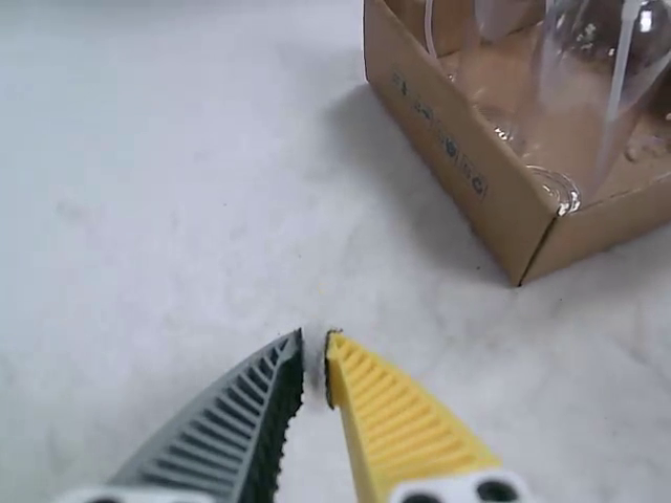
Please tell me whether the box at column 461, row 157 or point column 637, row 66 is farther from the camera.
the box at column 461, row 157
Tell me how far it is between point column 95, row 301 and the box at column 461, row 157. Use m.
0.171 meters
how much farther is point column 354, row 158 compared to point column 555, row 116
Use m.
0.073 meters
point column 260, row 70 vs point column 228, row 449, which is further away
point column 260, row 70
